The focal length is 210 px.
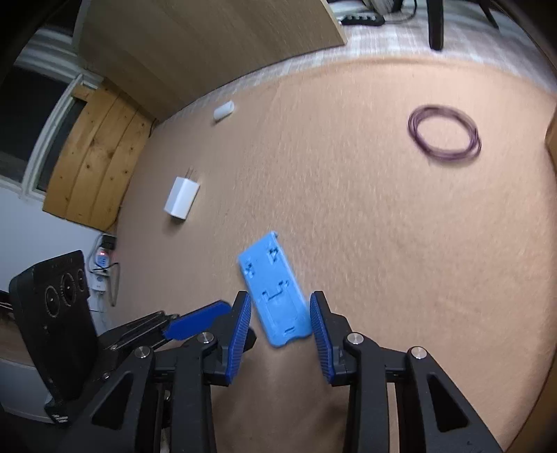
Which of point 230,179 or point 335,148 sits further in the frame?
point 230,179

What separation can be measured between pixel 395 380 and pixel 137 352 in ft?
0.329

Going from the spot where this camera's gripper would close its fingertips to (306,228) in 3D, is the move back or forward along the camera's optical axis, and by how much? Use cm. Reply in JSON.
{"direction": "forward", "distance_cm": 2.0}

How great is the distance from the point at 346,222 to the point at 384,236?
27mm

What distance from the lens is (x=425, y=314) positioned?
9.3cm

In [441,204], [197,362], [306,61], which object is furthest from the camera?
[306,61]

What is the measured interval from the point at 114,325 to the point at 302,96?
0.594 meters

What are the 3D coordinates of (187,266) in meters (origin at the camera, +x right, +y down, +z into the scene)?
(-0.103, 0.027, 0.225)

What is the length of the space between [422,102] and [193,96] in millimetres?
437

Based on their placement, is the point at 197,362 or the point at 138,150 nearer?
the point at 197,362

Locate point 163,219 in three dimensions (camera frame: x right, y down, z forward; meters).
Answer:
(-0.174, -0.034, 0.290)

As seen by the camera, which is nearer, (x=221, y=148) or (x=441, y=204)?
(x=441, y=204)

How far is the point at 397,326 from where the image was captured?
0.101 m

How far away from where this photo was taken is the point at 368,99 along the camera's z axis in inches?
5.47

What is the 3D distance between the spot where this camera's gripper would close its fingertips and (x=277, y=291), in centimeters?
1.7

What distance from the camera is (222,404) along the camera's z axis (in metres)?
0.156

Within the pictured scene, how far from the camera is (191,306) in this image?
0.676 feet

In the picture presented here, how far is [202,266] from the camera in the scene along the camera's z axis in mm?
207

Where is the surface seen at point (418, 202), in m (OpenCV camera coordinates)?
(0.083, -0.023, 0.108)

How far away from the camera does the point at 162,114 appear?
44.9cm

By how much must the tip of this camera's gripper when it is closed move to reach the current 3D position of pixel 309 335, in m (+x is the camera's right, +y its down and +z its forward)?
(0.018, 0.023, -0.001)

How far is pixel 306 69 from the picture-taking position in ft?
0.631

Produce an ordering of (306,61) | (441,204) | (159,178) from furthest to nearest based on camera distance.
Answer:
1. (159,178)
2. (306,61)
3. (441,204)

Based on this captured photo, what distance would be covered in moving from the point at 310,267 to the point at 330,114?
12.9 centimetres

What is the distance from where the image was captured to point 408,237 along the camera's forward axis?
4.27 inches

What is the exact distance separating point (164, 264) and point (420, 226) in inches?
11.12

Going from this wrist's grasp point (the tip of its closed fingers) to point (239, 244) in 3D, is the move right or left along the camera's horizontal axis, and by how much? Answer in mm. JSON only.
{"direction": "left", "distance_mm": 36}
